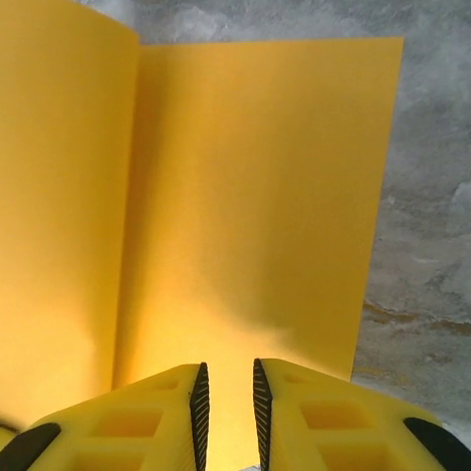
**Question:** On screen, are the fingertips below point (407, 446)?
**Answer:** No.

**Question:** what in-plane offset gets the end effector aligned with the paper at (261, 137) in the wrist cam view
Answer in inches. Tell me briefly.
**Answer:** That's 0.3 inches right and 2.1 inches up.

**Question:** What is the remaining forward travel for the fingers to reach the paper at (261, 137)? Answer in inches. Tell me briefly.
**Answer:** About 0.7 inches along the axis.

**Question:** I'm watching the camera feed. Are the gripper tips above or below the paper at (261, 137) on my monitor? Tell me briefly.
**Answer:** In the photo, the gripper tips are below the paper at (261, 137).

